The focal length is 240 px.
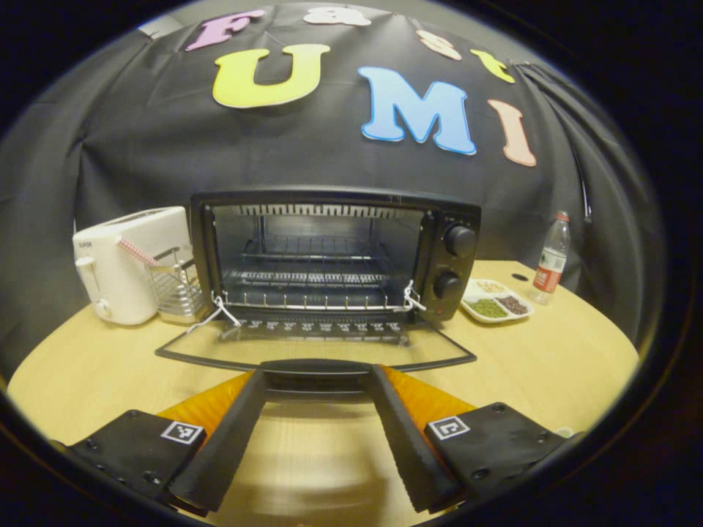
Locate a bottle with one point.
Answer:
(552, 260)

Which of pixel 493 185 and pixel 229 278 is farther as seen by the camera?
pixel 493 185

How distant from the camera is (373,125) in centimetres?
52.1

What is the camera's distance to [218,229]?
0.260 meters

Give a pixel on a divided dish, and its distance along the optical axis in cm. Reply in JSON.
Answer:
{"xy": [496, 299], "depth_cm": 39.2}

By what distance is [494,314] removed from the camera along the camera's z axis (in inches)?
13.37

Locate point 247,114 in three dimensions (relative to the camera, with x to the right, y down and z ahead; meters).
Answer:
(-0.241, -0.440, 0.440)

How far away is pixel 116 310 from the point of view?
211mm

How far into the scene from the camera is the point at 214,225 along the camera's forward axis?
0.809ft

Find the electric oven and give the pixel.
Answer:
(334, 252)

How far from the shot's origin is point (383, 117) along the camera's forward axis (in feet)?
1.698

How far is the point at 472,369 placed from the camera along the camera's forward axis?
0.773 ft

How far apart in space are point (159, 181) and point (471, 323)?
80.8 cm

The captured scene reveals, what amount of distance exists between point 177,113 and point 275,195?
1.873ft

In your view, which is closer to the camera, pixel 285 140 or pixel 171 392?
pixel 171 392

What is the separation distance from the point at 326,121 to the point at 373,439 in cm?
68.2

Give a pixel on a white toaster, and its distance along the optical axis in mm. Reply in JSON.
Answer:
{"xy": [124, 263], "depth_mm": 210}

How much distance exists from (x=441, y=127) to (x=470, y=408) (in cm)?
74.6

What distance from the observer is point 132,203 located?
0.432 m

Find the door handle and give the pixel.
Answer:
[316,369]

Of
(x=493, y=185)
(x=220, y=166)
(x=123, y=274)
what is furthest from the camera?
(x=493, y=185)

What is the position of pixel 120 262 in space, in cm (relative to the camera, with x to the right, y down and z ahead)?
(-31.5, -0.5, 20.4)

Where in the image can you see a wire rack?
(175, 289)
